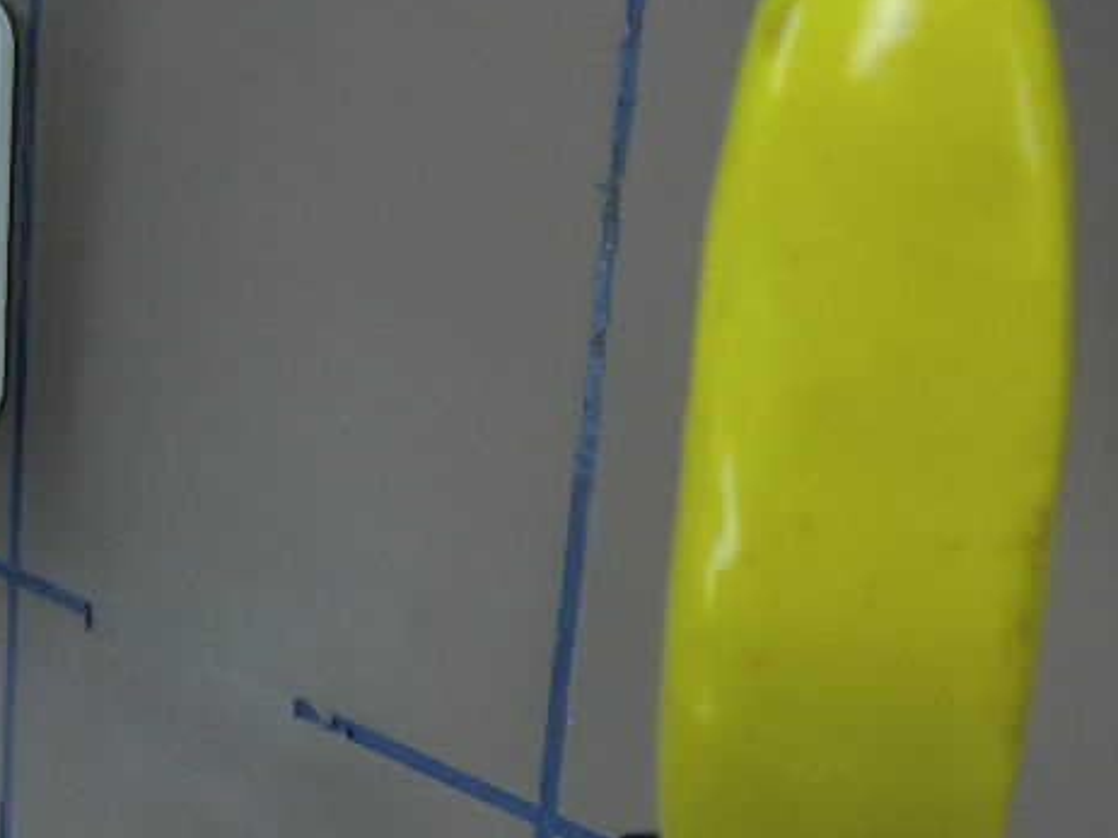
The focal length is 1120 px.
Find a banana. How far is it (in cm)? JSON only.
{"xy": [877, 414], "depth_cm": 10.4}
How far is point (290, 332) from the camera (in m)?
0.56
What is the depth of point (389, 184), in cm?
52.4
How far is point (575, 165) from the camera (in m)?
0.47
